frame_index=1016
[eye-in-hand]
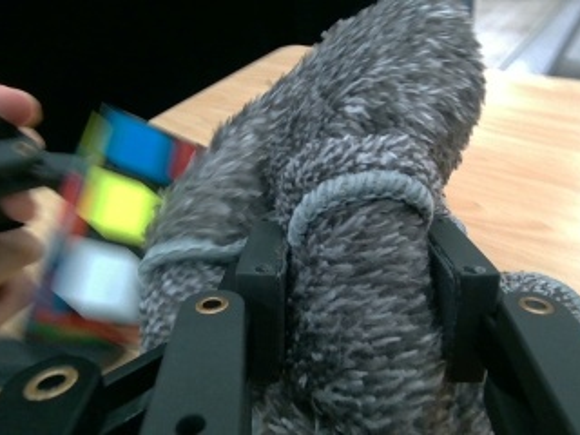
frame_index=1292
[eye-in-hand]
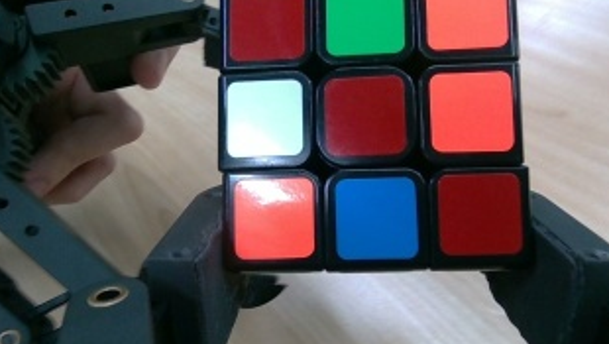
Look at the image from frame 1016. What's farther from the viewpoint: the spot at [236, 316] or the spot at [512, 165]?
the spot at [512, 165]
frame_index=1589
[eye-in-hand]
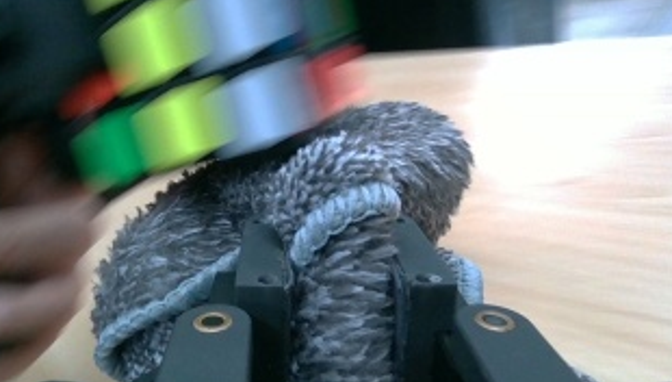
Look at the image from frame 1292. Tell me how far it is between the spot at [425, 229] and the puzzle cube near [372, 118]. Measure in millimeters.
about 22 mm
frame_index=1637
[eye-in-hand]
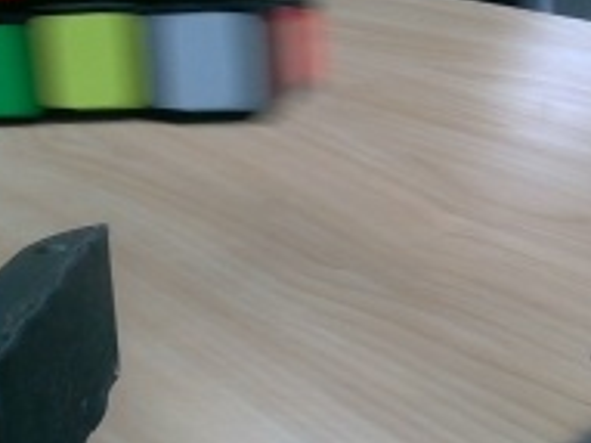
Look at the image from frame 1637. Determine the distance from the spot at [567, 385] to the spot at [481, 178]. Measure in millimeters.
about 137 mm
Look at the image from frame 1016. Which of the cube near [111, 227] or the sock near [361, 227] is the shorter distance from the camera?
the sock
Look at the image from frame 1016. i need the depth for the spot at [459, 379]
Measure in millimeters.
about 74 mm
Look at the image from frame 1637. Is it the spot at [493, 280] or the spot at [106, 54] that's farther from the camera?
the spot at [493, 280]
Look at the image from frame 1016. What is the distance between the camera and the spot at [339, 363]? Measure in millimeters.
about 74 mm
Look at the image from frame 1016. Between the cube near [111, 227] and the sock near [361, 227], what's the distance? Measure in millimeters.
about 103 mm
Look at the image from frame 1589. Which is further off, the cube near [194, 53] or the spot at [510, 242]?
the spot at [510, 242]
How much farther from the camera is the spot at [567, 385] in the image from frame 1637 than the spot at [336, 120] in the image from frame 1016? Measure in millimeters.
138 mm
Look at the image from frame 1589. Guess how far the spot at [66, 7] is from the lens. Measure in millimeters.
about 95 mm
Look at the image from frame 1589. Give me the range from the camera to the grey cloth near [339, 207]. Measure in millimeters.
about 87 mm
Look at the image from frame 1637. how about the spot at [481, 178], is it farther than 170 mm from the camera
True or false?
true
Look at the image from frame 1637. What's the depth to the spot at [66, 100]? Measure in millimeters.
about 105 mm
